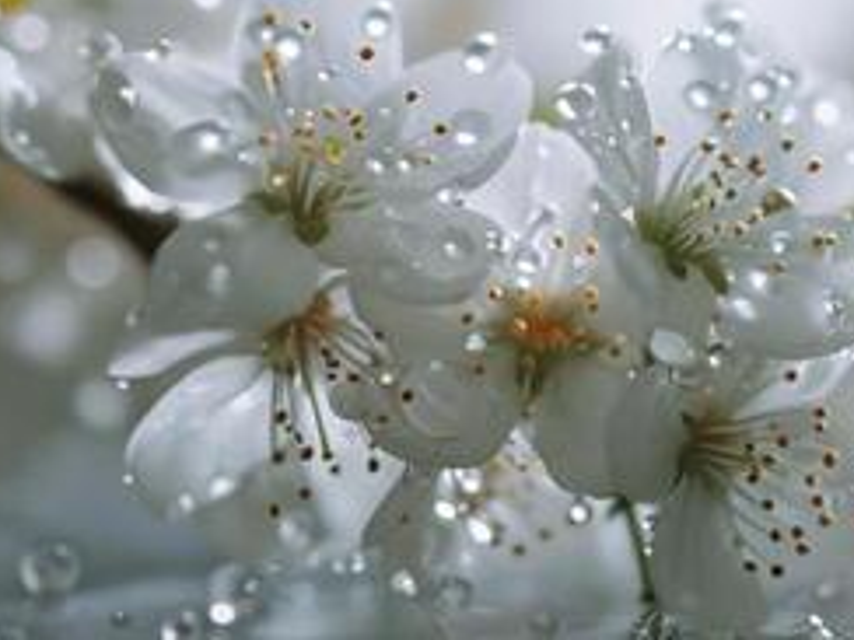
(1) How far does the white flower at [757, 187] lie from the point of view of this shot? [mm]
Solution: 239
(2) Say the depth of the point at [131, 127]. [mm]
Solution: 233
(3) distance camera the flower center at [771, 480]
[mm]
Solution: 237
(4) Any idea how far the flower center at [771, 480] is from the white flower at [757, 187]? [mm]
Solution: 18
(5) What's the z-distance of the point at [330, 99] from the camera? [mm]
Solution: 236
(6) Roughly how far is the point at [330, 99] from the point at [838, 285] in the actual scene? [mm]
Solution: 33
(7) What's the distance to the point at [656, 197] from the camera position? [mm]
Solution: 236
